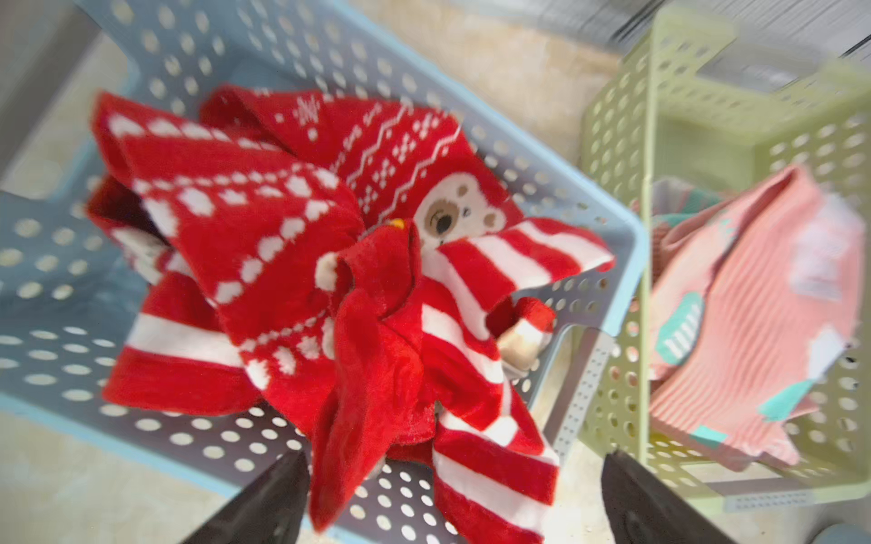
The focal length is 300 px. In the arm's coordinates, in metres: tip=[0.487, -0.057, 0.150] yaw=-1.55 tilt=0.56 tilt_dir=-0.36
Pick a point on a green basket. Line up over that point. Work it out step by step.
Green basket: at (612, 140)
Going straight down, the gripper lands at: (417, 396)
Error right in the image ≈ 0.144 m
Error up in the image ≈ 0.155 m
Image right, in the arm's axes = (cos(yaw), sin(yaw)) = (cos(-1.55), sin(-1.55)) = (0.021, -1.000)
Image up, in the arm's axes = (-sin(yaw), cos(yaw)) = (1.000, 0.021)
Move = error right · image right + error up · image up = 0.144 · (0.021, -1.000) + 0.155 · (1.000, 0.021) = (0.158, -0.141) m
Target = tip + move = (0.487, -0.057) + (0.158, -0.141) = (0.645, -0.198) m
Distance to move = √(0.158² + (-0.141)²) = 0.212 m
Lined up before the move (within 0.02 m)? 0.212 ≥ 0.02, so no
